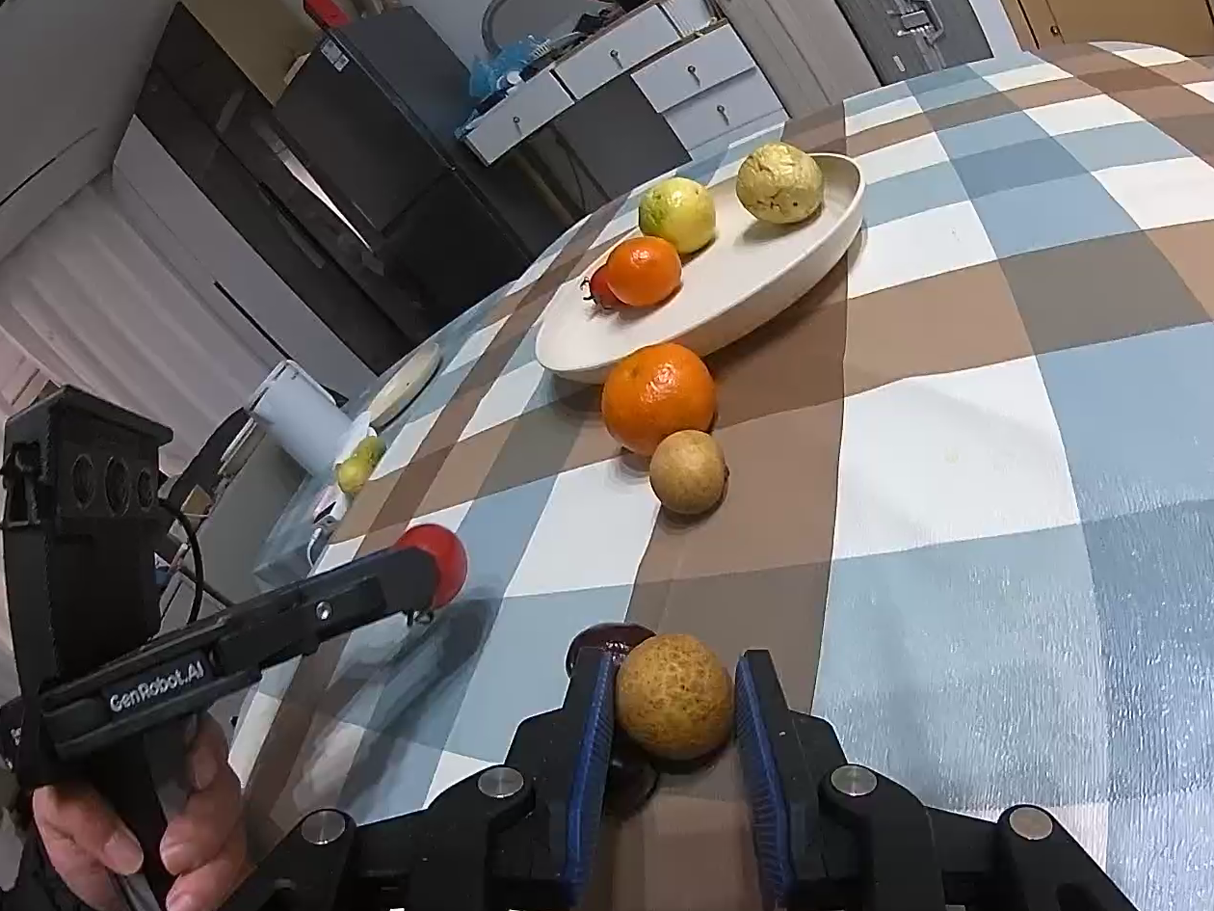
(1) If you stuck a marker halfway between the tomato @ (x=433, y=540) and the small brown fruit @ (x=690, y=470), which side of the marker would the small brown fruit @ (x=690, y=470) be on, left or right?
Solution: right
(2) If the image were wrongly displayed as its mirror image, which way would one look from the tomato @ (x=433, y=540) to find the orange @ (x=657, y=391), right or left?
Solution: left
